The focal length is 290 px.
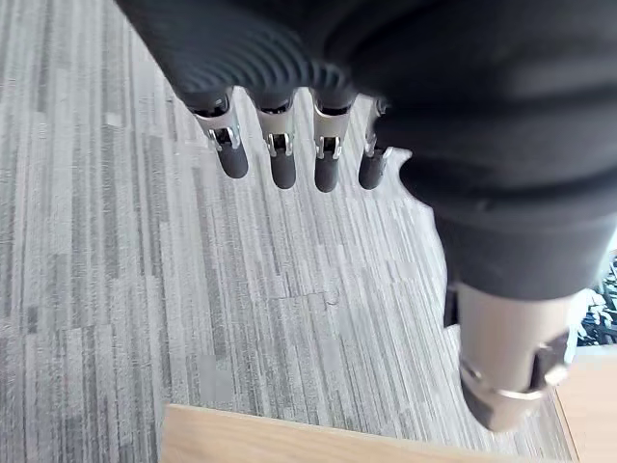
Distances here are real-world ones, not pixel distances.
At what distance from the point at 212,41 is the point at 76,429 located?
28.12 inches

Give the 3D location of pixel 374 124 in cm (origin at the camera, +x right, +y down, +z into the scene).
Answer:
(1.2, -2.4, 6.2)

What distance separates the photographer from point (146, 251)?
0.689m

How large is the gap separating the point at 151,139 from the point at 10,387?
60.7 cm

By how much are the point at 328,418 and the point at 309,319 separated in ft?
0.962

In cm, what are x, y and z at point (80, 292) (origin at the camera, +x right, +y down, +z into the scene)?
(-47.0, 10.6, 58.1)

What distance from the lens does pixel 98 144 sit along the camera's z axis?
2.275 ft

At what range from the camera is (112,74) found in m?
0.768

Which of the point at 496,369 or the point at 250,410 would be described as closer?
the point at 496,369

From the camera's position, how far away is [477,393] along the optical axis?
0.070m

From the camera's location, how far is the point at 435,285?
1691mm

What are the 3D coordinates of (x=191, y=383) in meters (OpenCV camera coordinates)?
(-0.286, 0.327, 0.666)

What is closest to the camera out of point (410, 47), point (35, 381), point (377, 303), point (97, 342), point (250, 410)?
point (410, 47)

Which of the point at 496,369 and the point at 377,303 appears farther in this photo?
the point at 377,303

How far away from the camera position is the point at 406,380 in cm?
120.7

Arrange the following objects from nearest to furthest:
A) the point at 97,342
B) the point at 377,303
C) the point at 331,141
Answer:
the point at 331,141, the point at 97,342, the point at 377,303

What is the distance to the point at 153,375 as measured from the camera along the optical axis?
0.621 metres

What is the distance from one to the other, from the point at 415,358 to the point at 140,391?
43.13 inches

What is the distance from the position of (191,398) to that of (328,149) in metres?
0.709

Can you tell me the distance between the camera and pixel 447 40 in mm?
43

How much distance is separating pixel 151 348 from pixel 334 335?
57.5cm

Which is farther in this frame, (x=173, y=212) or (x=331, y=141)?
(x=173, y=212)

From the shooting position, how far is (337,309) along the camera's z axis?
107.6 cm
